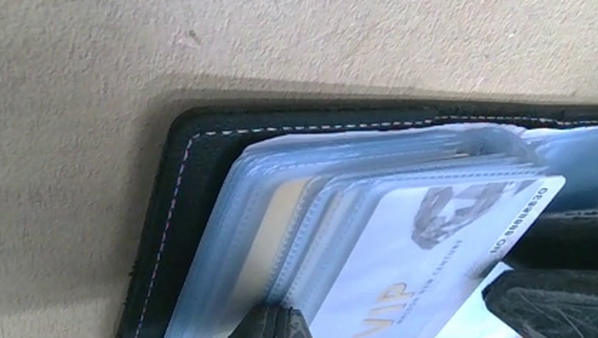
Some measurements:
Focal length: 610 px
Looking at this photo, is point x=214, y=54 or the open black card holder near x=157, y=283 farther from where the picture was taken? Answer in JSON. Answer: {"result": "open black card holder near x=157, y=283"}
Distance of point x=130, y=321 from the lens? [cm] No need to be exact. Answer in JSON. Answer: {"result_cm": 13}
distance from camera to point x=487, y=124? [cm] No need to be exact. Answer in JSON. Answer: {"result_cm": 14}
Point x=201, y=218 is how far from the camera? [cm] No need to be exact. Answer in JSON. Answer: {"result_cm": 12}
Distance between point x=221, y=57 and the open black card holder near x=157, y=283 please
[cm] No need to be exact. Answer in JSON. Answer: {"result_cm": 5}
